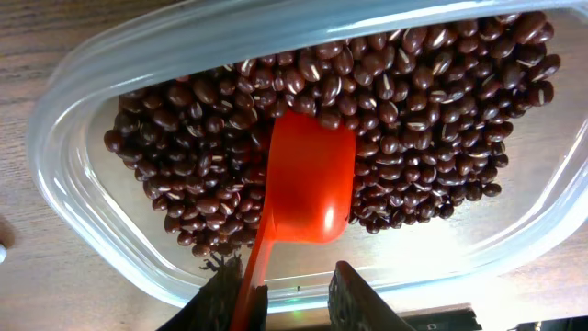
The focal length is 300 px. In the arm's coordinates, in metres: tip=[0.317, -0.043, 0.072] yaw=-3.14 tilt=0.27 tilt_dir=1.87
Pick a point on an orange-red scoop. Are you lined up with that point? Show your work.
Orange-red scoop: pixel (307, 205)
Going straight down, the gripper lands at: (288, 245)
Gap right in the picture ≈ 0.006 m
Gap up in the picture ≈ 0.018 m
Picture right, in the arm's axes = (cos(yaw), sin(yaw)) = (cos(-3.14), sin(-3.14)) = (-1.000, -0.002)
Picture up, in the arm's axes = (-sin(yaw), cos(yaw)) = (0.002, -1.000)
Move = gap right * picture right + gap up * picture up = 0.006 * (-1.000, -0.002) + 0.018 * (0.002, -1.000) = (-0.006, -0.018) m
New position = tip + move = (0.317, -0.043) + (-0.006, -0.018) = (0.311, -0.061) m
Distance to move = sqrt((-0.006)^2 + (-0.018)^2) = 0.019 m
Lined up (within 0.02 m)? 0.019 < 0.02, so yes
